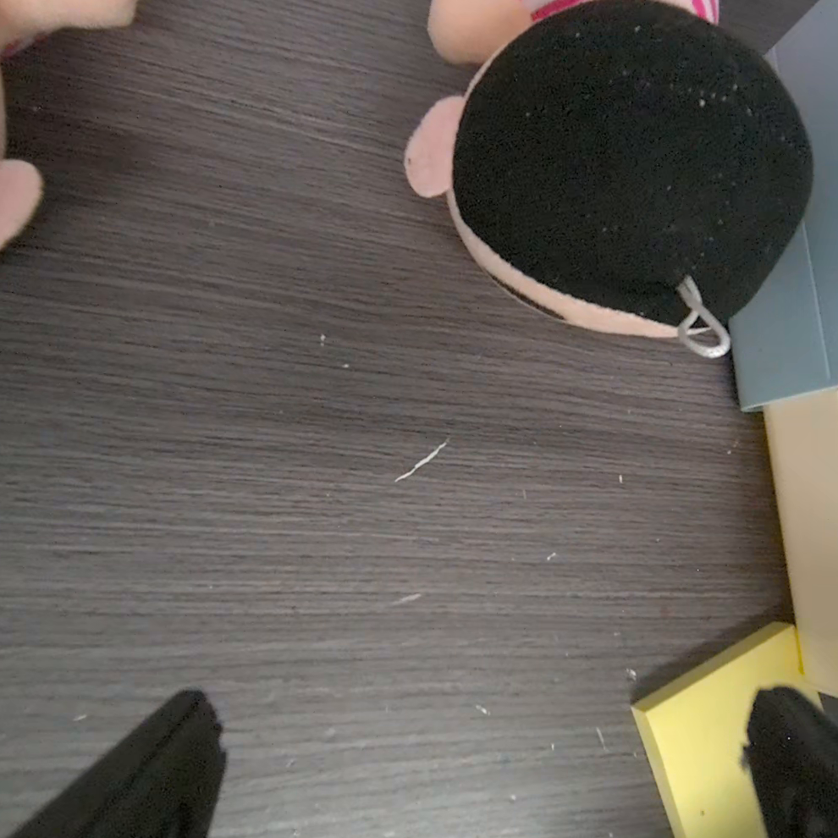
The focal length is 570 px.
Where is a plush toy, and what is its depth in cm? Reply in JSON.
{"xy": [614, 158], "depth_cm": 15.0}
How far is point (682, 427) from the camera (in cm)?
24.8
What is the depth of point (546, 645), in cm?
21.5
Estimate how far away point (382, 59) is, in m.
0.238
